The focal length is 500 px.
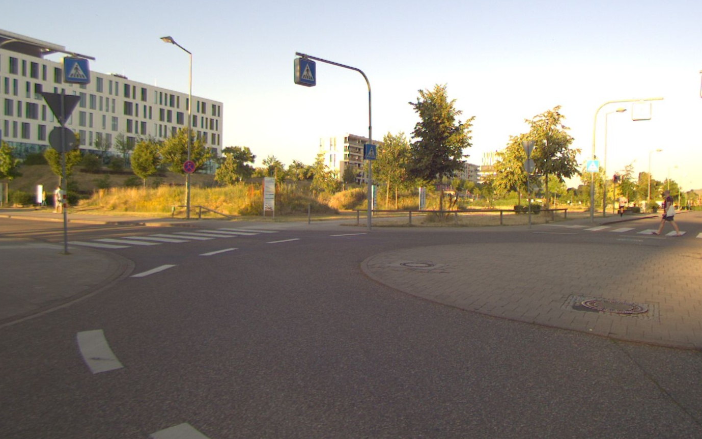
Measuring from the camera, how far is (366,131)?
65.6ft

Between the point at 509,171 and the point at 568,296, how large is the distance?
120 feet

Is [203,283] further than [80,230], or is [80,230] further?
[80,230]

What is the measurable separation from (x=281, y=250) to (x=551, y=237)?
947 cm

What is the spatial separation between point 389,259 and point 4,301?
7176 millimetres

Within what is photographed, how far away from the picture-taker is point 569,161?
99.1 feet

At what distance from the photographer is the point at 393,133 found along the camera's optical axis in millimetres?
44175

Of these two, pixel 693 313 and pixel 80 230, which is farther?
pixel 80 230

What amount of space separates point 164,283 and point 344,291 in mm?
3140

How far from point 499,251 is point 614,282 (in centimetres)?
451

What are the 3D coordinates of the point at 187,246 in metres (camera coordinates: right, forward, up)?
(-4.56, 14.06, -0.71)

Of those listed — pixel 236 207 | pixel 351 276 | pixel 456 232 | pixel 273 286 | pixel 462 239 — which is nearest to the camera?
pixel 273 286

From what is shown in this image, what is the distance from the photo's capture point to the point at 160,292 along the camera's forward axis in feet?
25.4

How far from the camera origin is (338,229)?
19.6 m

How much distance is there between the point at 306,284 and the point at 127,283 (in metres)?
3.12

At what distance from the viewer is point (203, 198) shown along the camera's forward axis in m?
34.6

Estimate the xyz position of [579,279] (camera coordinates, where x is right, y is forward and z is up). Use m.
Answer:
(3.99, 8.76, -1.01)

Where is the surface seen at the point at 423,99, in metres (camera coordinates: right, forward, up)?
(3.70, 25.26, 5.89)

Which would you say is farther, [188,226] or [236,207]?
[236,207]

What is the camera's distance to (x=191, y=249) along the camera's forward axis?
1347 cm

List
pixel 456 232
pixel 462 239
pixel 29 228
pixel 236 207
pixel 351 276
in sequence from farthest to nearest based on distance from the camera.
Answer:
pixel 236 207 > pixel 29 228 > pixel 456 232 > pixel 462 239 > pixel 351 276

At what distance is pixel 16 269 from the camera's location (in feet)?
31.8

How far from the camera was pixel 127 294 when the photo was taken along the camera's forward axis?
7604 millimetres
